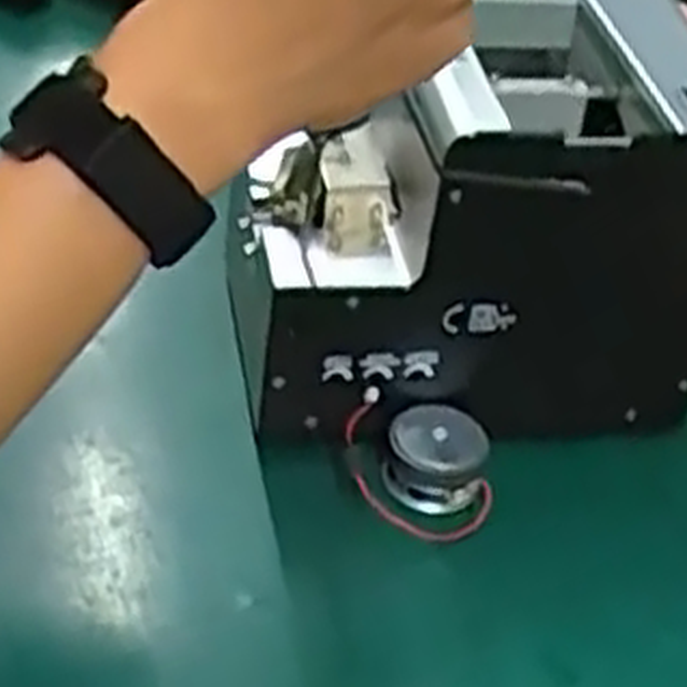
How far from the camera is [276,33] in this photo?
1.253 feet

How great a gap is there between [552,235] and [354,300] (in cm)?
7.5

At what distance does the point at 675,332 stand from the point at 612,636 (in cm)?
12.7

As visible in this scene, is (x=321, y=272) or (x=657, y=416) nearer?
(x=321, y=272)

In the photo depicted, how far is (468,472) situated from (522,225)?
9.6cm

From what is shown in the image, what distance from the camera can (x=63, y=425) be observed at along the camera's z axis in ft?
1.591

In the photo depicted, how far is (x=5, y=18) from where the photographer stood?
83.5 cm

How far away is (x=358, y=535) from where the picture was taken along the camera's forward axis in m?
0.512

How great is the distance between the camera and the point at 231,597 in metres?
0.481

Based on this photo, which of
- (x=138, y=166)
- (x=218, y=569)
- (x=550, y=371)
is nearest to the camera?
(x=138, y=166)

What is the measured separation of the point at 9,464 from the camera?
1.551 feet

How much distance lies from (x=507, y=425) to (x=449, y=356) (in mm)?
47

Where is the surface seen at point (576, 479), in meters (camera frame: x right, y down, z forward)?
(0.093, 0.055, 0.544)

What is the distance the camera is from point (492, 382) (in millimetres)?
537

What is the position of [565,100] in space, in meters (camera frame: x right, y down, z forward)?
(0.087, -0.096, 0.544)

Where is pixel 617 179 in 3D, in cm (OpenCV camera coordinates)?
(9.6, -5.8, 48.7)

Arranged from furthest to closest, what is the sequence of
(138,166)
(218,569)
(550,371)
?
(550,371), (218,569), (138,166)

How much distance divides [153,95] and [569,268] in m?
0.189

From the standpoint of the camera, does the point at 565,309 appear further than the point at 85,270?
Yes

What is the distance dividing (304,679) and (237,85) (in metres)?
0.205

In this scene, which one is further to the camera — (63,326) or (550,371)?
(550,371)

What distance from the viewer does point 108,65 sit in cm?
39.4

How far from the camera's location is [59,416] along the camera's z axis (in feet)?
1.601
